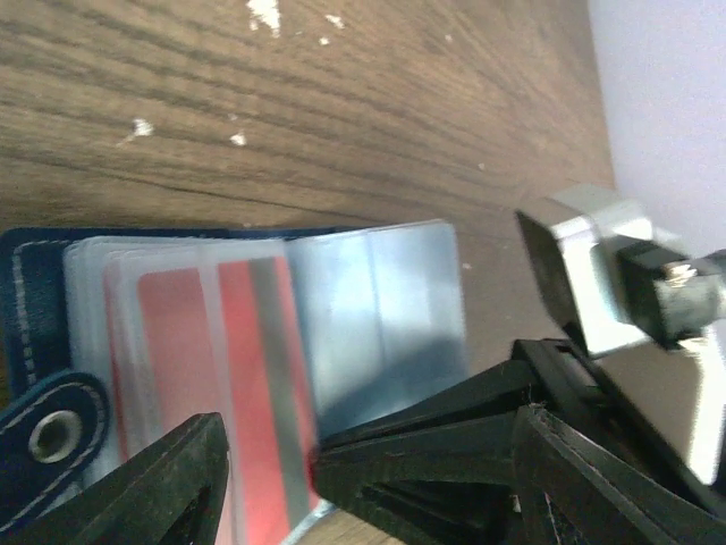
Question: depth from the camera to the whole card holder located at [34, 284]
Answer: 4.0 inches.

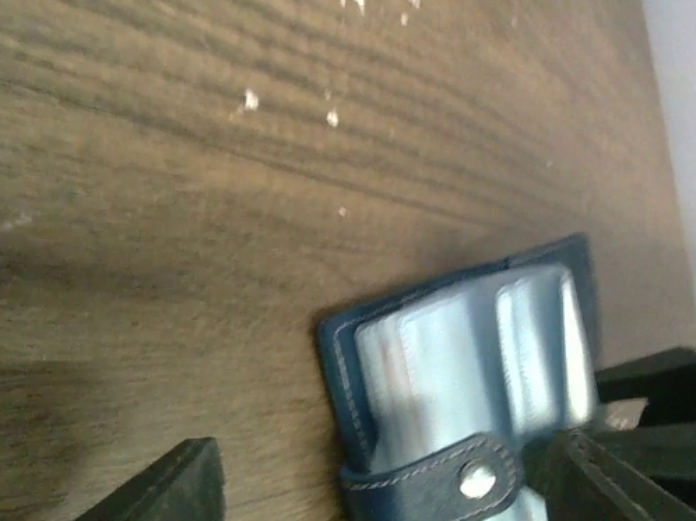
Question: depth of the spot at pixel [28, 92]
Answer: 4.3 inches.

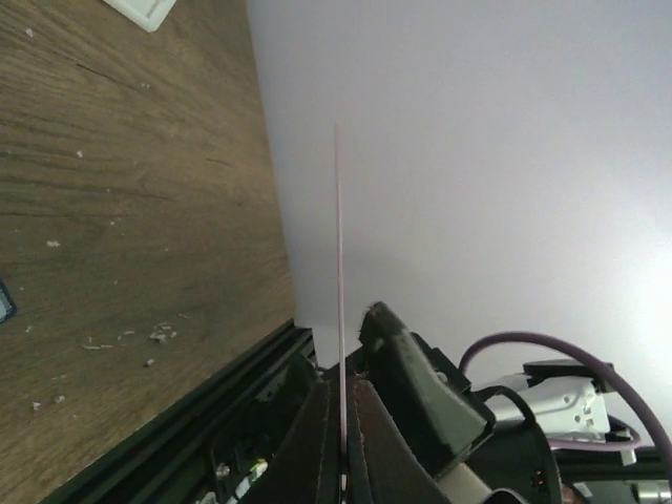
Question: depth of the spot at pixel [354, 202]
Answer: 30.2 inches.

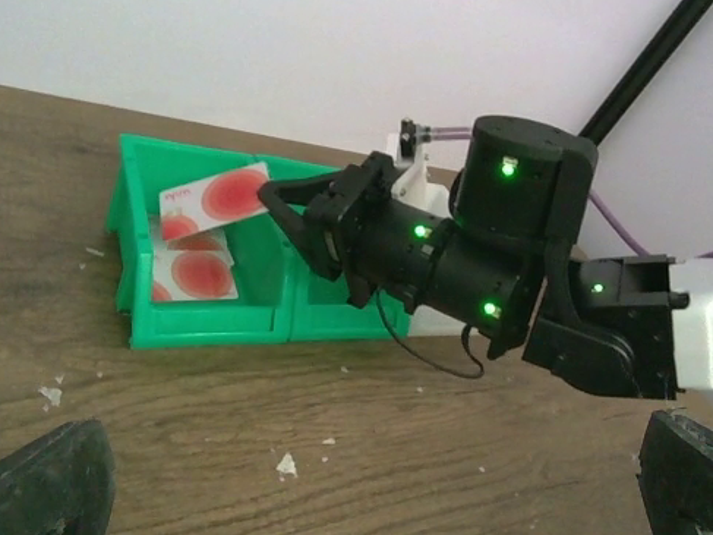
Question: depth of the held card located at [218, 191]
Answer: 17.2 inches.

